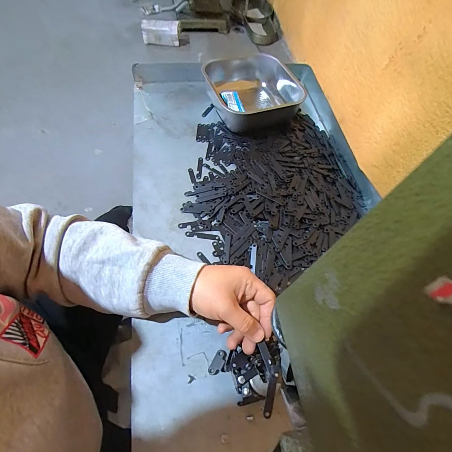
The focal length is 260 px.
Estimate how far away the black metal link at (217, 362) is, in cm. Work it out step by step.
Edge pixels: (225, 350), (212, 375)
Actual size ~ 3.3 cm
Apparent size = sqrt((225 - 212)**2 + (375 - 350)**2) = 28 px
Depth = focal length * actual size / apparent size = 260 * 3.3 / 28 = 30.6 cm
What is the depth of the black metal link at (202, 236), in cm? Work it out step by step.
Edge pixels: (185, 233), (220, 238)
Actual size ~ 5.4 cm
Apparent size = sqrt((220 - 185)**2 + (238 - 233)**2) = 35 px
Depth = focal length * actual size / apparent size = 260 * 5.4 / 35 = 40.1 cm
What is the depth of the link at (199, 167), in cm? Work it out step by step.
Edge pixels: (201, 157), (198, 179)
Actual size ~ 4.1 cm
Apparent size = sqrt((201 - 198)**2 + (179 - 157)**2) = 22 px
Depth = focal length * actual size / apparent size = 260 * 4.1 / 22 = 48.5 cm
